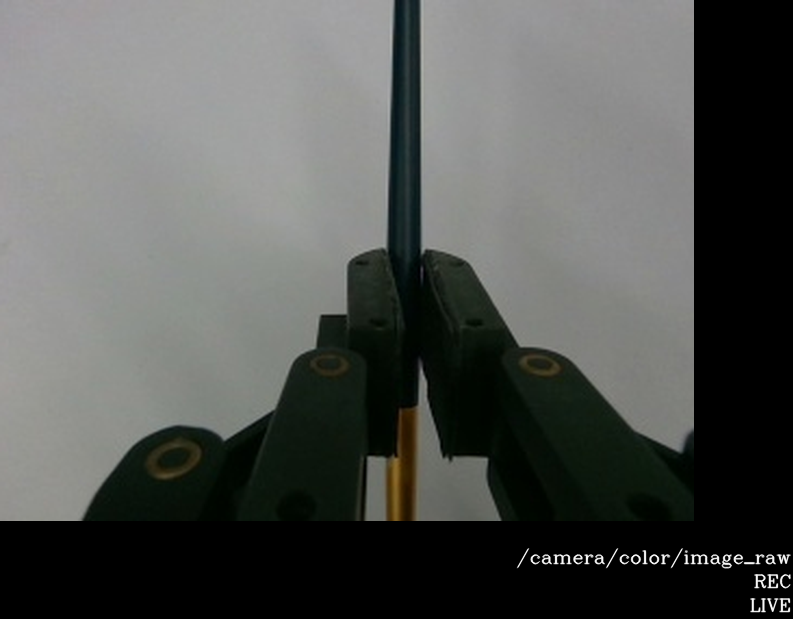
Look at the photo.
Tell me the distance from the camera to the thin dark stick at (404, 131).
Around 87 mm.

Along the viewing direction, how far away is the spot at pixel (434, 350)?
Around 82 mm.

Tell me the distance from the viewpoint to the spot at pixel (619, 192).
Around 151 mm.

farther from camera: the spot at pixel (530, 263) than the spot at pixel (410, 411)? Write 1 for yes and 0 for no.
1

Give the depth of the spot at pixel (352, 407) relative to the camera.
Around 60 mm.

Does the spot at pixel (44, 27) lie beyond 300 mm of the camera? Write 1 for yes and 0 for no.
0

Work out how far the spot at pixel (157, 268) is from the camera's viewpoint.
Around 161 mm.

